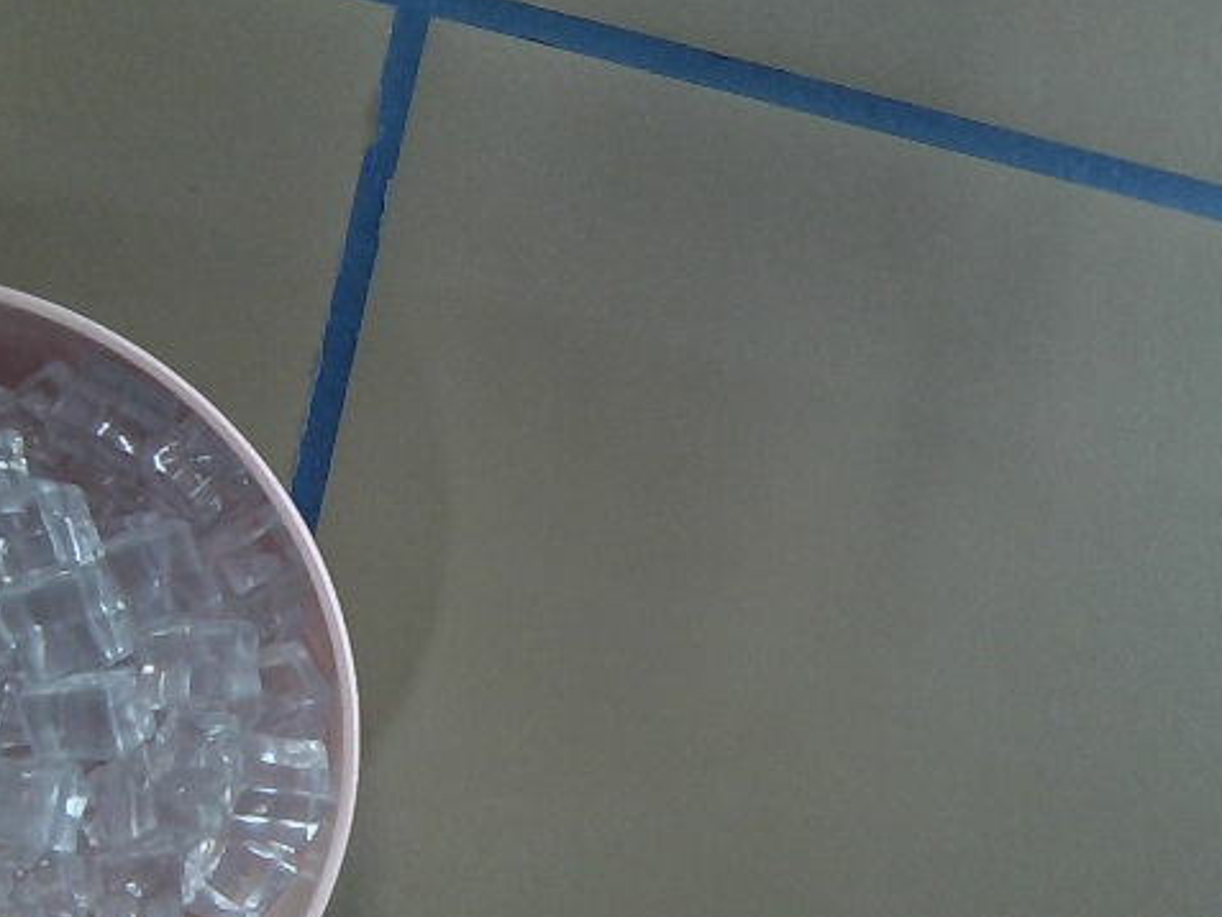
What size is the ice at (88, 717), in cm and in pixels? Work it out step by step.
Physical size ≈ 2.9 cm
Edge pixels: (33, 732), (144, 704)
Size in the image = √((144 - 33)² + (732 - 704)²) = 114 px
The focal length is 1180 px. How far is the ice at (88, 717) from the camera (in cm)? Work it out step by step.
Distance from the camera = focal length · physical size / size in the image = 1180 · 2.9 / 114 = 30.0 cm
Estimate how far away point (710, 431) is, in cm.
35.9
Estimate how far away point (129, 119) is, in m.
0.34
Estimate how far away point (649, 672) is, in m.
0.36
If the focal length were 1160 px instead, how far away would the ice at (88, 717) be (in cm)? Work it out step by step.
Distance from the camera = focal length · physical size / size in the image = 1160 · 2.9 / 114 = 29.5 cm
